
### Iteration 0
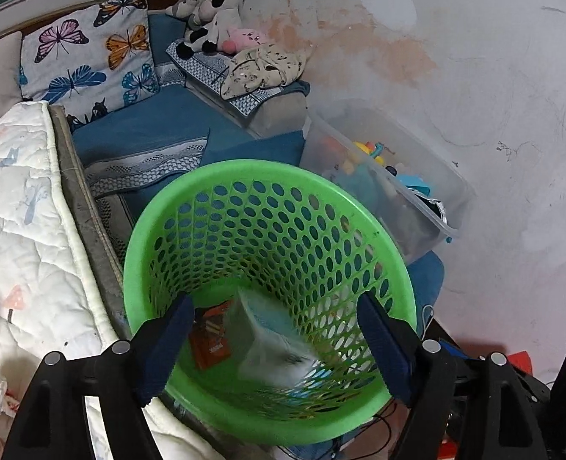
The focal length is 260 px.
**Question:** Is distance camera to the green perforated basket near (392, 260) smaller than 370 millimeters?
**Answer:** Yes

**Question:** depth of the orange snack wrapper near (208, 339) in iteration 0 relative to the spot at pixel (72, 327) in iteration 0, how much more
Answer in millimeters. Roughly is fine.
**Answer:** 225 millimeters

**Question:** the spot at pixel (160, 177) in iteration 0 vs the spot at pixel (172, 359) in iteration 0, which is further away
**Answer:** The spot at pixel (160, 177) in iteration 0


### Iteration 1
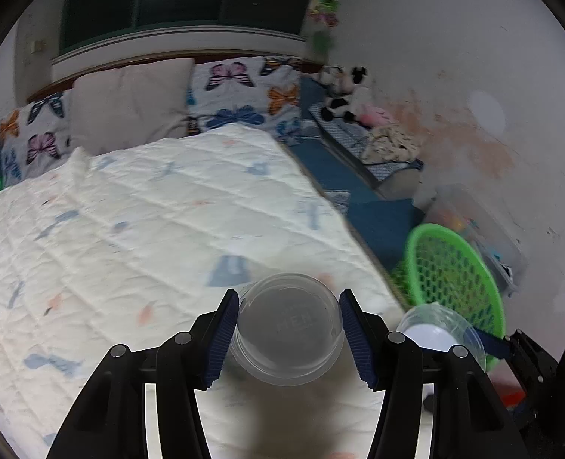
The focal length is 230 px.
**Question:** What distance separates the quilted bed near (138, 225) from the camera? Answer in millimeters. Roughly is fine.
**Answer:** 244 millimeters

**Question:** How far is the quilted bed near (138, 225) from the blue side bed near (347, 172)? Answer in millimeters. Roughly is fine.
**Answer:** 995 millimeters

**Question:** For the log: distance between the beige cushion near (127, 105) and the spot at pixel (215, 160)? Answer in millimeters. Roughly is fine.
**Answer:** 738 millimeters

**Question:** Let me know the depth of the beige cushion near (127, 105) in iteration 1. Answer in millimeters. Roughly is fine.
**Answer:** 689 millimeters

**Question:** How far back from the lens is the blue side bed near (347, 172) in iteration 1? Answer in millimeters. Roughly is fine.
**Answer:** 1065 millimeters

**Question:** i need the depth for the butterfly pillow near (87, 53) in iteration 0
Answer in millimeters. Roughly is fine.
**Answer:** 572 millimeters

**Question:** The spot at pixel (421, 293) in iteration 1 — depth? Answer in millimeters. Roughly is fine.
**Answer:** 231 millimeters

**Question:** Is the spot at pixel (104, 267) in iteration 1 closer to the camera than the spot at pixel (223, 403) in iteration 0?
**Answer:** No

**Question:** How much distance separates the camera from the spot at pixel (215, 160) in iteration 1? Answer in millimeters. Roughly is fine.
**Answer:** 365 millimeters

